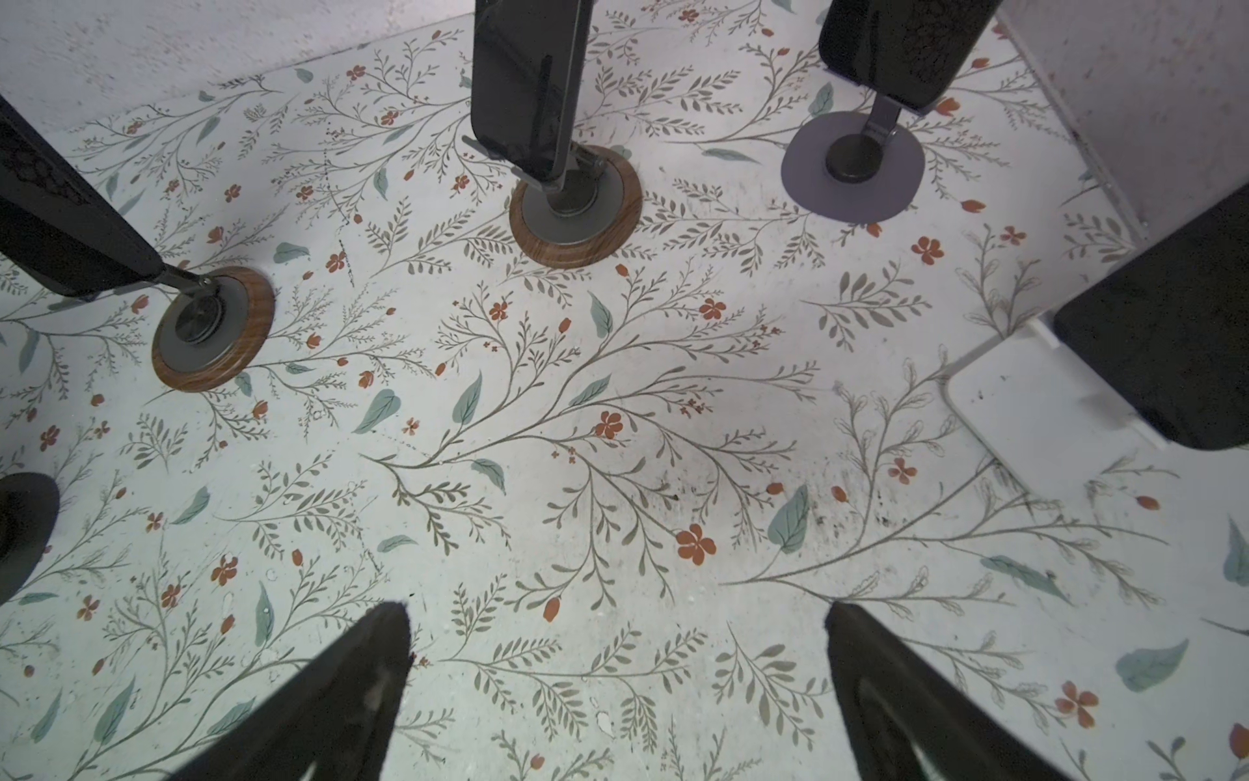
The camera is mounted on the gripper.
(1) With 12 o'clock as straight ahead, which is closer to the direction of the phone stand seen at column 852, row 166 for a viewer in front of the camera looking back at it: 9 o'clock or 3 o'clock?
Solution: 9 o'clock
(2) Which half of the photo, left or right, would you crop off to get rid of the dark phone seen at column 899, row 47?
Solution: right
